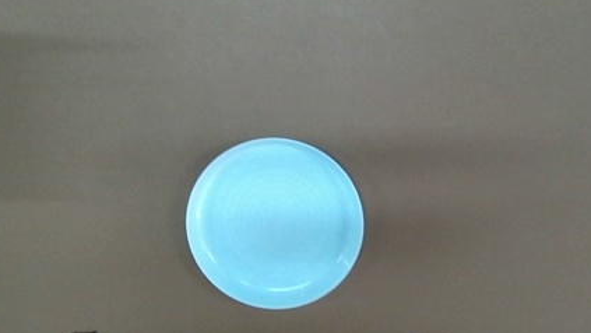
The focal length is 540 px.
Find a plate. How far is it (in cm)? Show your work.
Pixel: (275, 217)
Opposite edges: (186, 223), (362, 223)
Span in pixels = 362 - 186 = 176 px
True span ~ 18.6 cm
Depth = focal length * true span / span in pixels = 540 * 18.6 / 176 = 57.1 cm
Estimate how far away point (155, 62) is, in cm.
55.5
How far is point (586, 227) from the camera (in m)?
0.575
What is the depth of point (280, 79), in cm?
55.5
